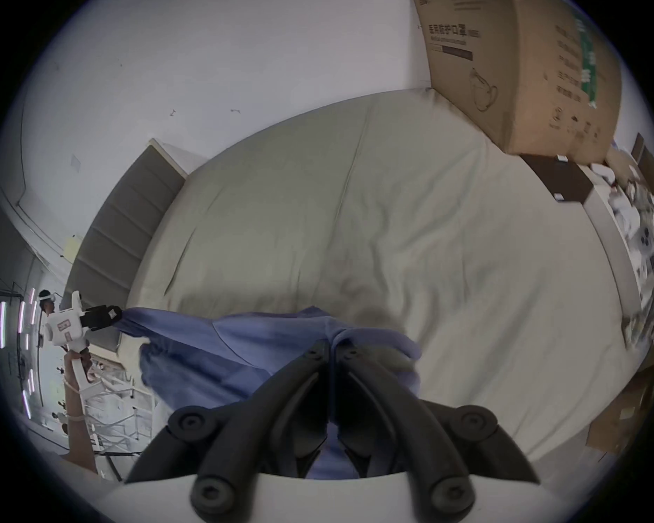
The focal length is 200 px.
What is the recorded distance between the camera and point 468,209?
0.273 m

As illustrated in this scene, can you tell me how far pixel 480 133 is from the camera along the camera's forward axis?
34.7cm

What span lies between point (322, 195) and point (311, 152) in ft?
0.683

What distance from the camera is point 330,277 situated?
30.5cm

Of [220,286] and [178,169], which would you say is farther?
[178,169]

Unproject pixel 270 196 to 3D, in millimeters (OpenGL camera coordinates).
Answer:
(-142, 163, -470)

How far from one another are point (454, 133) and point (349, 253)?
1.440 ft

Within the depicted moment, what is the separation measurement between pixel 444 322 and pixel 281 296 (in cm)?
24.9

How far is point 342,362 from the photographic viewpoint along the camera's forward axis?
0.083 metres

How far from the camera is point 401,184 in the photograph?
1.129ft

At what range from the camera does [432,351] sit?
207 mm

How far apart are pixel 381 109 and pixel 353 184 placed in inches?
16.50

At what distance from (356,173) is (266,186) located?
25.1 cm

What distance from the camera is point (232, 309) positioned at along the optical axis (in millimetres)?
346

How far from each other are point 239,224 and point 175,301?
0.280 meters

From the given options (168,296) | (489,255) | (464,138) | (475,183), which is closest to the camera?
(489,255)

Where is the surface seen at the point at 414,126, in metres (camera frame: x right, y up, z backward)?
(0.241, 0.376, -0.433)

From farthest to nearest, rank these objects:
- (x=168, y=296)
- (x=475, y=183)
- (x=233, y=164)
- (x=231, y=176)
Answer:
(x=233, y=164) → (x=231, y=176) → (x=168, y=296) → (x=475, y=183)

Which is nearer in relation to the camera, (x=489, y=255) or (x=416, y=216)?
(x=489, y=255)

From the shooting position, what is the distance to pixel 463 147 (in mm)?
339

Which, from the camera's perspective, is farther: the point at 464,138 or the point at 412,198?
the point at 464,138

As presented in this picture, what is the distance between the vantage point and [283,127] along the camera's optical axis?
0.723 meters

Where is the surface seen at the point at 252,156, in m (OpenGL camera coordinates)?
(-0.289, 0.403, -0.664)
